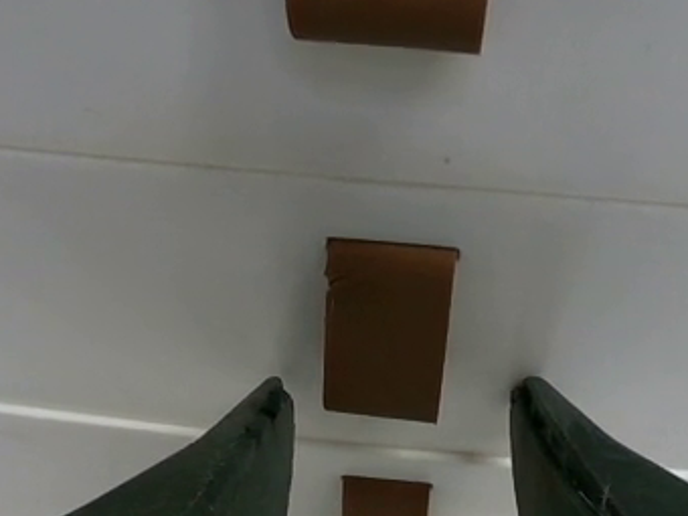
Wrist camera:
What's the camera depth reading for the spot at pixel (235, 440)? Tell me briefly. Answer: Around 110 mm.
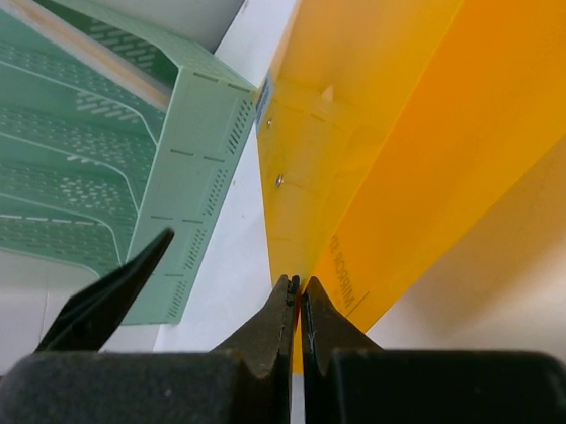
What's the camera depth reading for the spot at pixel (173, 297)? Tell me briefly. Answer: Around 511 mm.
